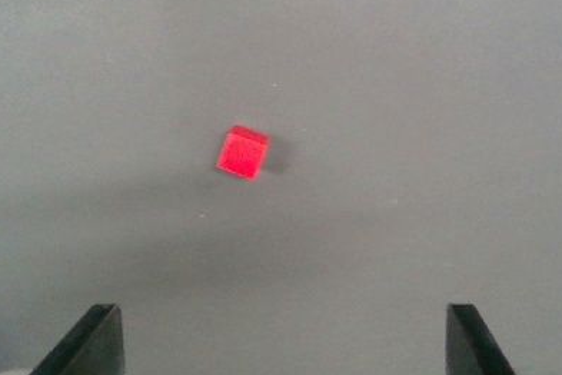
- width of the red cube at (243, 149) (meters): 0.038
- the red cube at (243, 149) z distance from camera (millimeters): 508
